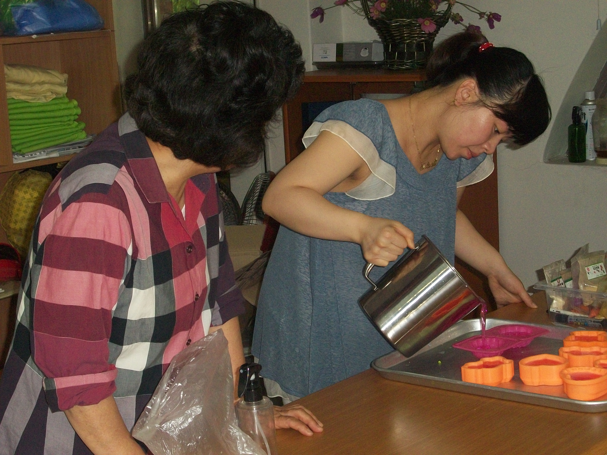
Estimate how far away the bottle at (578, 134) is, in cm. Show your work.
Opposite edges: (577, 106), (576, 162)
Real span ~ 18.0 cm
Span in pixels = sqrt((577 - 576)**2 + (162 - 106)**2) = 56 px
Focal length ~ 1190 px
Distance = focal length * real span / span in pixels = 1190 * 18.0 / 56 = 382.5 cm
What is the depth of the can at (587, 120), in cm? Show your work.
Opposite edges: (588, 91), (588, 160)
Real span ~ 22.2 cm
Span in pixels = 160 - 91 = 69 px
Distance = focal length * real span / span in pixels = 1190 * 22.2 / 69 = 382.9 cm
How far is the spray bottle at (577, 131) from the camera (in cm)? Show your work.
Opposite edges: (576, 106), (576, 162)
Real span ~ 18.1 cm
Span in pixels = 162 - 106 = 56 px
Distance = focal length * real span / span in pixels = 1190 * 18.1 / 56 = 384.6 cm
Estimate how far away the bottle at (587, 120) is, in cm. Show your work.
Opposite edges: (588, 91), (588, 160)
Real span ~ 22.4 cm
Span in pixels = 160 - 91 = 69 px
Distance = focal length * real span / span in pixels = 1190 * 22.4 / 69 = 386.3 cm
